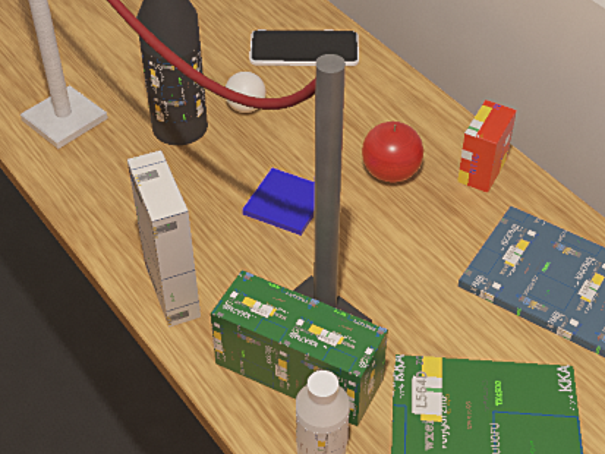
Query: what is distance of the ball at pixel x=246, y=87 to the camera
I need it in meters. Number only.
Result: 1.41
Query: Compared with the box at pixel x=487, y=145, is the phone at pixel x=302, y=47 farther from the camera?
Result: yes
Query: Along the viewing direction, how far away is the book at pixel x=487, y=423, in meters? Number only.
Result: 1.09
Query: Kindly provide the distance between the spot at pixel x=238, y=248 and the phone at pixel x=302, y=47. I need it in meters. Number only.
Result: 0.39
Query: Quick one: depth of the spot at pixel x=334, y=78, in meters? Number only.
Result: 0.93
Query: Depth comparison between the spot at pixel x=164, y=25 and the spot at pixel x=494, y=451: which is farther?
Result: spot at pixel x=164, y=25
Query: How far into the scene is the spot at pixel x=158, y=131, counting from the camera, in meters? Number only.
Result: 1.40
